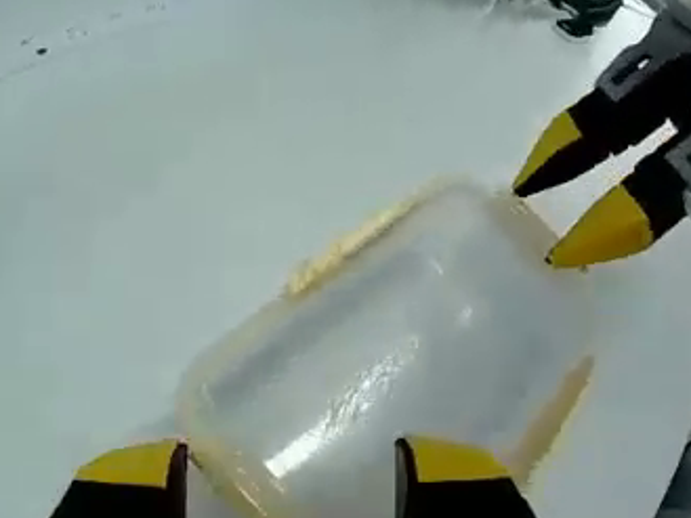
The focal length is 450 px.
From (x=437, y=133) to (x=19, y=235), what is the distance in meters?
0.310

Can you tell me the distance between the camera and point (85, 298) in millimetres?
204

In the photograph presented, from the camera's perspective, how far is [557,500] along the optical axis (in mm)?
203

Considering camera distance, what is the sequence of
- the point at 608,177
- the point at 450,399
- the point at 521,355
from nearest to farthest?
1. the point at 450,399
2. the point at 521,355
3. the point at 608,177

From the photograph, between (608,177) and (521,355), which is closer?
(521,355)

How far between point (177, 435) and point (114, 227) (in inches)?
4.89

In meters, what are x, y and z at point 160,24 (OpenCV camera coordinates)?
(-0.173, -0.224, 0.354)

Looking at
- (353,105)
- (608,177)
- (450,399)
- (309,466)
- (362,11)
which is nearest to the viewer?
(309,466)

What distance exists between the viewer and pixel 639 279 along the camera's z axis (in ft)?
1.025

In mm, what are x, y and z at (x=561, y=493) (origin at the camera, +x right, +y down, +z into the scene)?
(125, 134, 205)

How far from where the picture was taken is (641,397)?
251 millimetres

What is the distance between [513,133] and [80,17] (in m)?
0.439

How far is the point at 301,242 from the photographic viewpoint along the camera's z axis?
0.256m

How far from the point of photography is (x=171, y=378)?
7.70 inches

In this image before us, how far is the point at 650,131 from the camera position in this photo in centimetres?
18.5

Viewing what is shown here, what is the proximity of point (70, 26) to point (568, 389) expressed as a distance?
0.518m

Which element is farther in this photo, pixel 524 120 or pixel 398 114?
pixel 524 120

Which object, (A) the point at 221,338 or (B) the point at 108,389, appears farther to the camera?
(A) the point at 221,338

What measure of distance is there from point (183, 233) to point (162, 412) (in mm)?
102

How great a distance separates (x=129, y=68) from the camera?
1.014 feet

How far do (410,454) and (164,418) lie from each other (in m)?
0.131

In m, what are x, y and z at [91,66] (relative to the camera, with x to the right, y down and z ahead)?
(-0.211, -0.161, 0.303)

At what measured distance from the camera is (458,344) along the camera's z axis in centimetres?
24.1
